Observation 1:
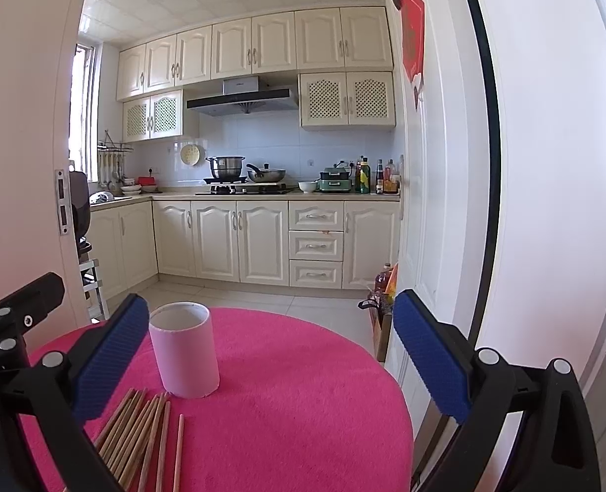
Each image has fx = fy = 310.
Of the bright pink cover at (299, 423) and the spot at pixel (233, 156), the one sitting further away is the spot at pixel (233, 156).
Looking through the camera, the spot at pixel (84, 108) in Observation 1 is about 2.054 m away.
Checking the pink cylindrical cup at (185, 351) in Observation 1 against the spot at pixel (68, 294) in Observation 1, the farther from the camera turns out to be the spot at pixel (68, 294) in Observation 1.
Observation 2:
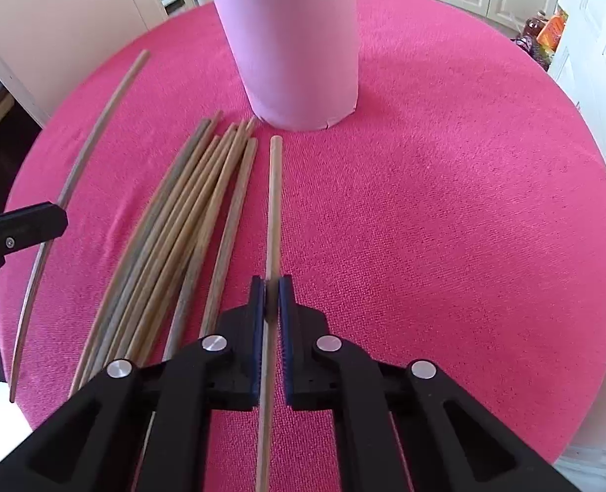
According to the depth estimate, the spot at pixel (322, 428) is 0.123 m from the camera.
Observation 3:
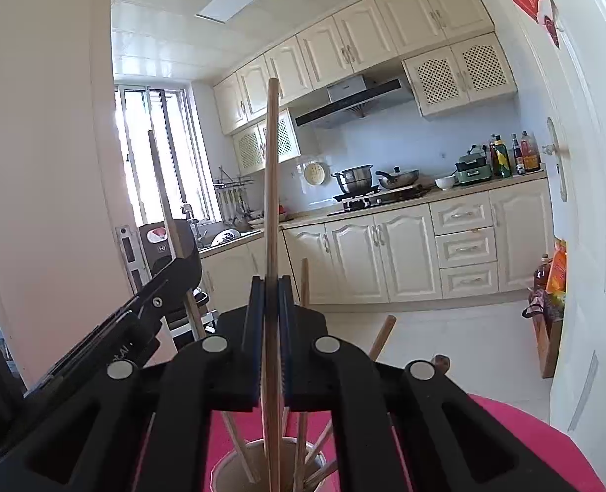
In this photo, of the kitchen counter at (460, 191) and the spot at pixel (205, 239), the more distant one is the spot at pixel (205, 239).
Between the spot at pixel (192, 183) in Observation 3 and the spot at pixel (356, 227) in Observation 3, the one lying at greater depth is the spot at pixel (192, 183) in Observation 3.
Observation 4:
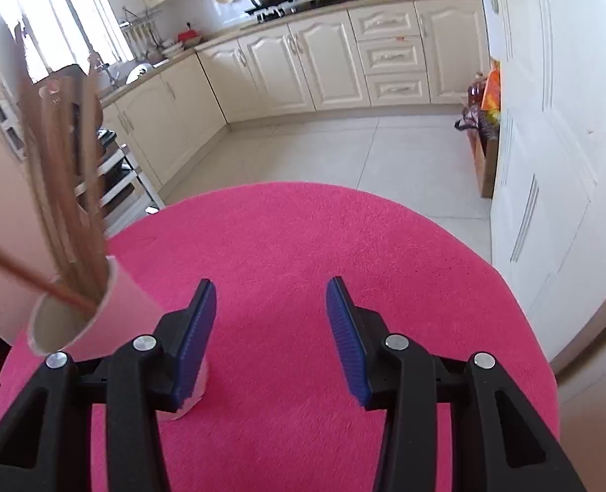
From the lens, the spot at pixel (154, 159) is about 1.731 m away.
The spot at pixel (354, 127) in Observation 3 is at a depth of 2.397 m.
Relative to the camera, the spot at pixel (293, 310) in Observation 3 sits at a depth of 0.100 m.
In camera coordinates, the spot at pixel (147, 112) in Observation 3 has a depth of 2.260 m.
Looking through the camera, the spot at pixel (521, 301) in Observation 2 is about 0.132 m away.
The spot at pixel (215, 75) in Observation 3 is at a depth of 2.515 m.
